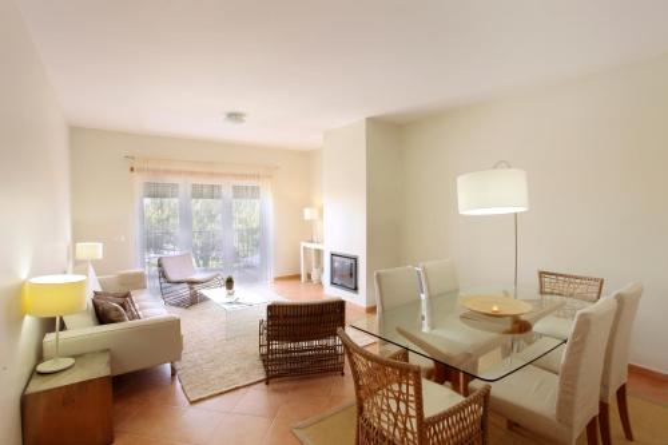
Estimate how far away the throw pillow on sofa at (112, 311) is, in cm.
257.7
